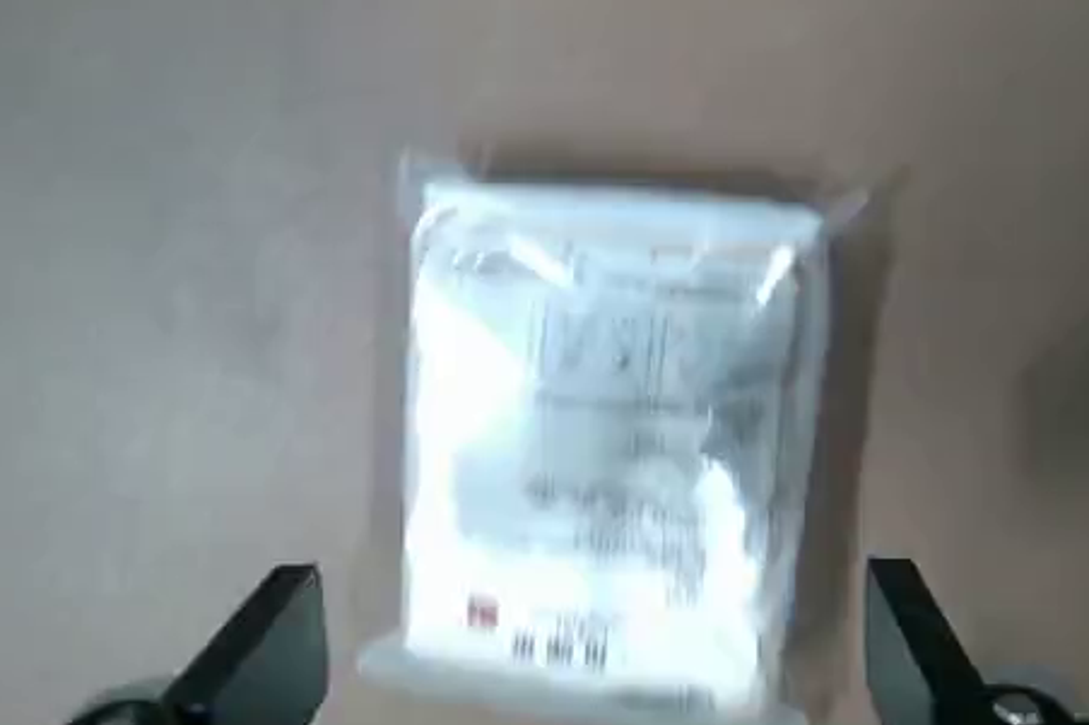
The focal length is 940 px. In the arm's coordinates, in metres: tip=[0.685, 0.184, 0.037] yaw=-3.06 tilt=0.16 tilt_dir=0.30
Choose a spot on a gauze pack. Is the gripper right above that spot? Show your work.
Gauze pack: pixel (603, 434)
Where the gripper would land: (621, 527)
Offset right in the picture ~ -0.004 m
Offset up in the picture ~ 0.017 m
Picture right, in the arm's axes = (cos(yaw), sin(yaw)) = (cos(-3.06), sin(-3.06)) = (-0.997, -0.082)
Picture up, in the arm's axes = (-sin(yaw), cos(yaw)) = (0.082, -0.997)
Move = offset right * picture right + offset up * picture up = -0.004 * (-0.997, -0.082) + 0.017 * (0.082, -0.997) = (0.005, -0.017) m
Target = tip + move = (0.685, 0.184) + (0.005, -0.017) = (0.690, 0.167) m
Length of the move = sqrt(0.005**2 + (-0.017)**2) = 0.018 m
Lined up (within 0.02 m)? 0.018 < 0.02, so yes
